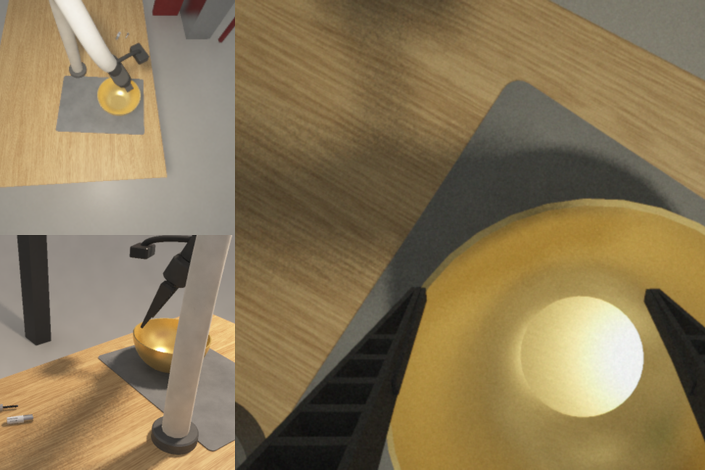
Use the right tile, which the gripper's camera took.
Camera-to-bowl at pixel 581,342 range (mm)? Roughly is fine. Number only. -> 256
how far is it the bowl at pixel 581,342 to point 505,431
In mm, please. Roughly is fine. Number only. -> 72
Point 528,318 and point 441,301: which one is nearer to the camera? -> point 441,301
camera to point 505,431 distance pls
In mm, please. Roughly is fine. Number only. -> 254
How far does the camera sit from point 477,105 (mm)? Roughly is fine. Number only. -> 272
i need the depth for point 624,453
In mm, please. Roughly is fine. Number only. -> 243
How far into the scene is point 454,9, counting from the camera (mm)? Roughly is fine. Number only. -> 273
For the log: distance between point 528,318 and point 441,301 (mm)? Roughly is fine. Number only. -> 71
